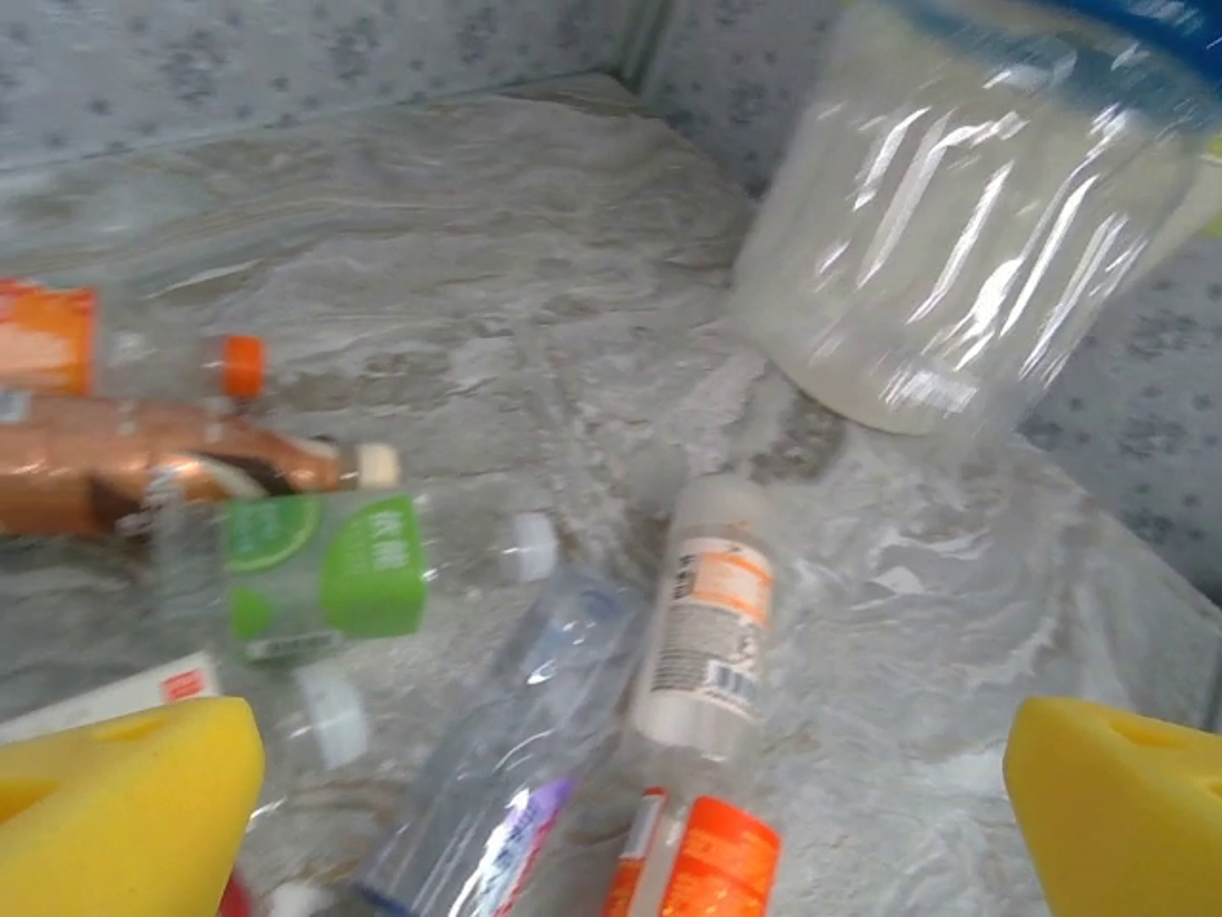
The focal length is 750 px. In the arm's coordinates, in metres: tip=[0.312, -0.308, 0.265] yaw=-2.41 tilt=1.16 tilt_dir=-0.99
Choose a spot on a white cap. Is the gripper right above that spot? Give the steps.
White cap: pixel (333, 698)
Spot straight below the gripper: below the image
Error right in the image ≈ -0.046 m
Error up in the image ≈ 0.074 m
Image right, in the arm's axes = (cos(yaw), sin(yaw)) = (cos(-2.41), sin(-2.41)) = (-0.744, -0.668)
Image up, in the arm's axes = (-sin(yaw), cos(yaw)) = (0.668, -0.744)
Move = error right · image right + error up · image up = -0.046 · (-0.744, -0.668) + 0.074 · (0.668, -0.744) = (0.084, -0.024) m
Goal = tip + move = (0.312, -0.308) + (0.084, -0.024) = (0.396, -0.332) m
Length of the move = √(0.084² + (-0.024)²) = 0.087 m
Lined up (within 0.02 m)? 0.087 ≥ 0.02, so no
